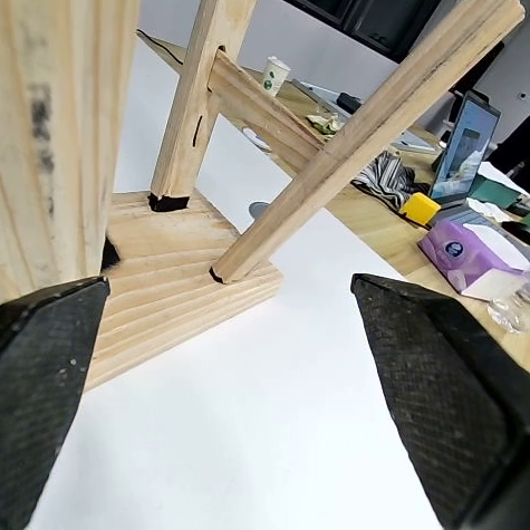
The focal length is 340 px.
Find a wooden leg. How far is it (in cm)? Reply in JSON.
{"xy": [224, 13], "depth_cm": 22.5}
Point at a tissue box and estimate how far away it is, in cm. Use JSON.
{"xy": [462, 257], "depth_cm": 50.8}
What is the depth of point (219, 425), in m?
0.204
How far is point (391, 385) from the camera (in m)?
0.080
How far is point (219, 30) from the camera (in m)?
0.230
